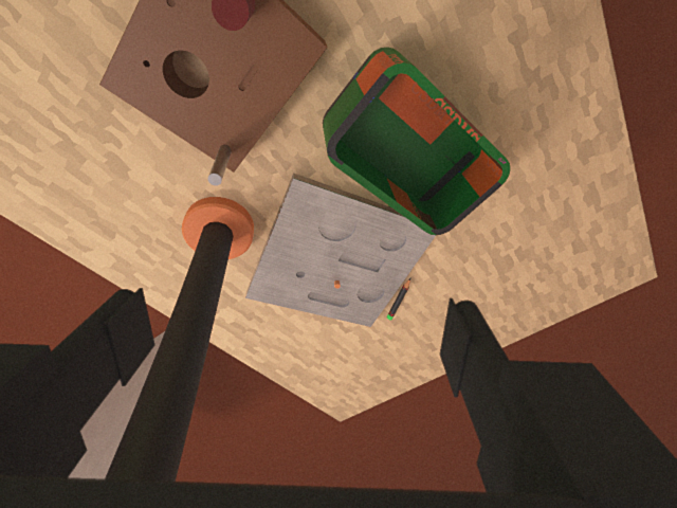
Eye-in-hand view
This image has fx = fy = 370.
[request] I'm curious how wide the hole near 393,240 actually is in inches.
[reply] 1.5
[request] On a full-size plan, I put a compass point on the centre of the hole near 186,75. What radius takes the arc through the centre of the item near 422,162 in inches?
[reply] 9.5
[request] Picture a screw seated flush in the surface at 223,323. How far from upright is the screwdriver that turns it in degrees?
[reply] 0
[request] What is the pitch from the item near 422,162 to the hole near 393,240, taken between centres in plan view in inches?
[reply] 5.7
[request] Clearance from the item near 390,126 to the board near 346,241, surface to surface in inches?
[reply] 0.7
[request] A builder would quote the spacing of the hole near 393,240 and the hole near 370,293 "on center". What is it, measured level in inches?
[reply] 4.1
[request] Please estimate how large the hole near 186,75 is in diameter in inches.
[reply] 1.6
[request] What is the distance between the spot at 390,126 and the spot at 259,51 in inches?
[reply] 6.4
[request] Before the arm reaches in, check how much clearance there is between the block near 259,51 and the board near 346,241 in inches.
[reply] 2.5
